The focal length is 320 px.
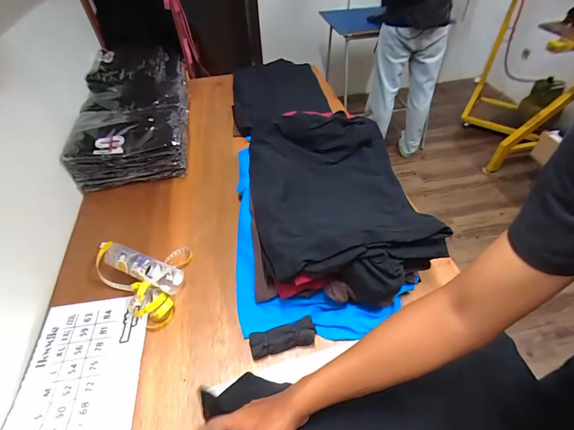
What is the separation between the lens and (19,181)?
1.163m

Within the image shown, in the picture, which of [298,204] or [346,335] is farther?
[298,204]

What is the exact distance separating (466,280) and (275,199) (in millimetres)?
425

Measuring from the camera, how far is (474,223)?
76.12 inches

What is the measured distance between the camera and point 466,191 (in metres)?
2.110

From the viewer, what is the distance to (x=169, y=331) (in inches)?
25.02

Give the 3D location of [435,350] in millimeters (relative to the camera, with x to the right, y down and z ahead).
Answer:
(175, 160, 372)

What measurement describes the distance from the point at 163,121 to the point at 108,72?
1.354ft

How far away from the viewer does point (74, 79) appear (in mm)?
1049

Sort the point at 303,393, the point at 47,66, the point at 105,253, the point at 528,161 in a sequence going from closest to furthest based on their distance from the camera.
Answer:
the point at 303,393
the point at 105,253
the point at 47,66
the point at 528,161

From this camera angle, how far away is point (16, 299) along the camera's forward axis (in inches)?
47.03

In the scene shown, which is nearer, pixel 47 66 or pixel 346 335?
pixel 346 335

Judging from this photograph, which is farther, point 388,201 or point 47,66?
point 47,66

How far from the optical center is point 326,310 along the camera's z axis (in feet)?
2.107

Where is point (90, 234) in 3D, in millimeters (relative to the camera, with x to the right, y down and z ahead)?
(-537, 53, 864)

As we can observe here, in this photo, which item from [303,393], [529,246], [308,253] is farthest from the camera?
[308,253]

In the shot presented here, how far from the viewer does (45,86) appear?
3.399 feet

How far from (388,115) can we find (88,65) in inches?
66.22

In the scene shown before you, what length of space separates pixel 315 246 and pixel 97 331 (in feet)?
1.557

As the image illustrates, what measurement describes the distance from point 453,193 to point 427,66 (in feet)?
2.706

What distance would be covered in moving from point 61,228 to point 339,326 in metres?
1.251

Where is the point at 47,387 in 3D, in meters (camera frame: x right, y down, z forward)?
(-0.432, 0.312, 0.572)

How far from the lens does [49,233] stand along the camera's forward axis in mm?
1295
